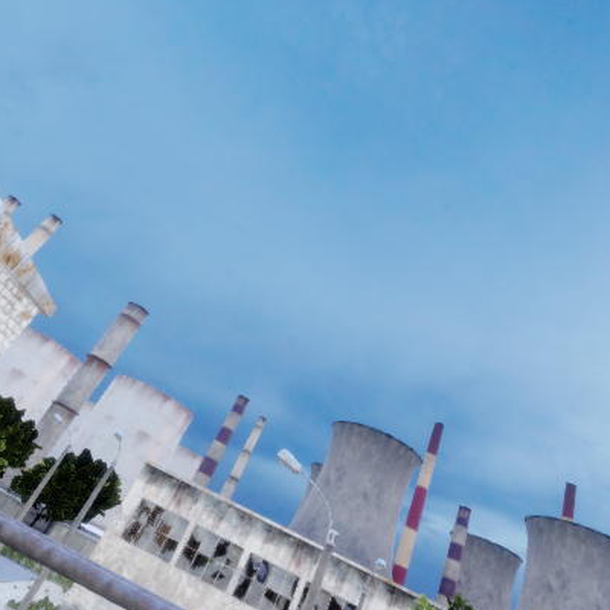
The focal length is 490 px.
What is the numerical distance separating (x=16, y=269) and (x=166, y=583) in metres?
26.6

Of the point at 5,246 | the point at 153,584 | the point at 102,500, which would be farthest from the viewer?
the point at 102,500

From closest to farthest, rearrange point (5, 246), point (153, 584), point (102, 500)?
point (5, 246) → point (153, 584) → point (102, 500)

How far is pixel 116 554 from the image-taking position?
3470 centimetres

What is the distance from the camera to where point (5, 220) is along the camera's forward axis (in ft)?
44.8

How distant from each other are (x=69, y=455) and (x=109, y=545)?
3182 centimetres

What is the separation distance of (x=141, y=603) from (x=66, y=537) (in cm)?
1685

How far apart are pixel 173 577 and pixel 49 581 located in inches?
714

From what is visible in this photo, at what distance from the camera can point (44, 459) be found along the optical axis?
67319mm

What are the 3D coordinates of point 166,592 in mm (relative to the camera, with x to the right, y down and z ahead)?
(-8440, 17512, 34013)

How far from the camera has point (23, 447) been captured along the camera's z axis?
157ft

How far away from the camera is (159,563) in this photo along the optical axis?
34636 millimetres

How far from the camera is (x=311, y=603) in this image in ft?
47.0

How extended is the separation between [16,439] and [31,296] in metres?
38.3

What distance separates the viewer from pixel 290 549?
35415 mm

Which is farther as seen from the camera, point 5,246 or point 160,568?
point 160,568

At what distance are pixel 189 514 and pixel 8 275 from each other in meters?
25.4

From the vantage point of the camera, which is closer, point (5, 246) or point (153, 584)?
point (5, 246)

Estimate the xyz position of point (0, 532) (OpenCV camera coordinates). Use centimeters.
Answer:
(-957, 698, 1733)

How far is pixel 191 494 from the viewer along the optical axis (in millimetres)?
36417

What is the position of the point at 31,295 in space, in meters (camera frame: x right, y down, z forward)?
(-8.65, -0.51, 16.24)

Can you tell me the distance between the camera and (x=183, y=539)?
116ft
